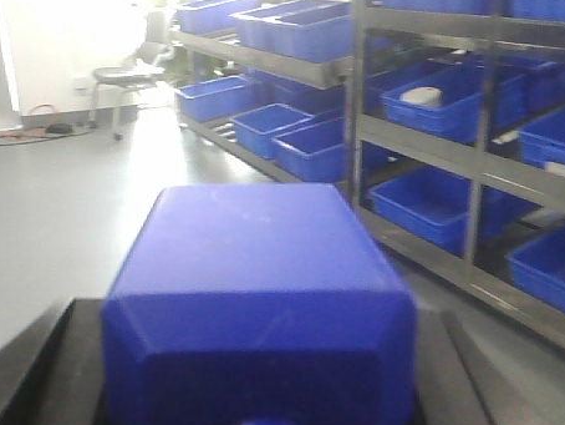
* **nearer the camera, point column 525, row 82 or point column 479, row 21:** point column 479, row 21
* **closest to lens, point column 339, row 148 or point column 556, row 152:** point column 556, row 152
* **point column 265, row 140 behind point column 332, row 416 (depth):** 9.8 ft
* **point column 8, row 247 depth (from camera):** 8.8 ft
